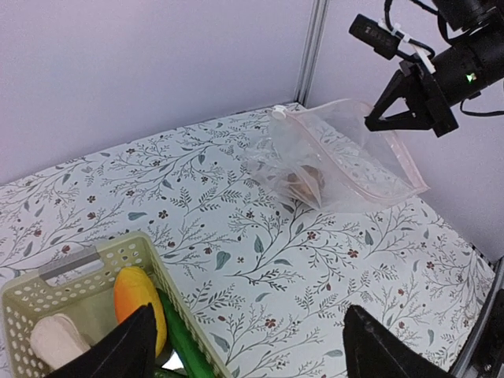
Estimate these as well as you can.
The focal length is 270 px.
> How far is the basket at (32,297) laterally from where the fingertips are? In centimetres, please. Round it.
27 cm left.
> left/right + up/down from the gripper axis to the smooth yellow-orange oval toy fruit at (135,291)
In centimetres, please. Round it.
13 cm left, then 13 cm down.
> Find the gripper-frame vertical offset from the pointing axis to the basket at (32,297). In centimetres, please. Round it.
14 cm down.
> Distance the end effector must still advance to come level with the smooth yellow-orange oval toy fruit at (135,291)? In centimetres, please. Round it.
12 cm.
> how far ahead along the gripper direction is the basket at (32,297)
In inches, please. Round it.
4 in.
